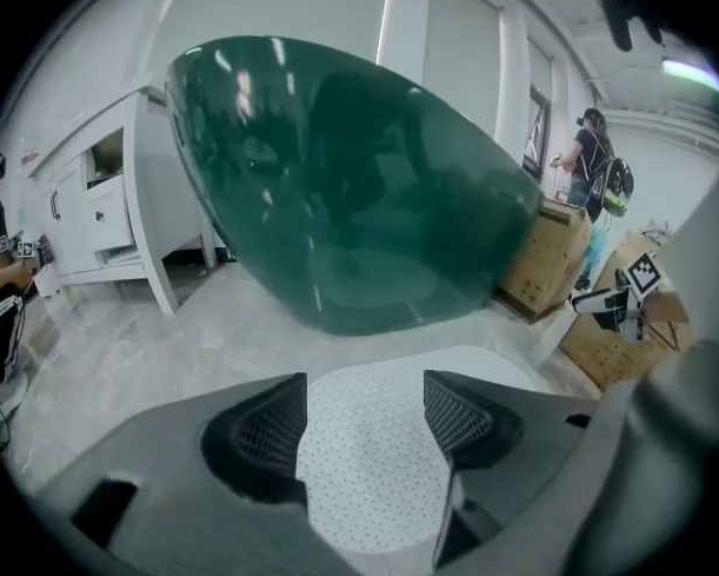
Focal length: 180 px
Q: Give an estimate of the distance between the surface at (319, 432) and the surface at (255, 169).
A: 0.45 m
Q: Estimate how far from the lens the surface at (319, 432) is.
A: 0.28 m
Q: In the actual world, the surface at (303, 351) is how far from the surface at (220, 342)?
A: 0.25 m
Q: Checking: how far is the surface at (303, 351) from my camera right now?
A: 0.45 m
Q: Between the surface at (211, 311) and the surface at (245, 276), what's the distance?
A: 0.26 m
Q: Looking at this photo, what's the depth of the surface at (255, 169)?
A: 0.21 m
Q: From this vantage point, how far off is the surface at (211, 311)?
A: 0.53 m
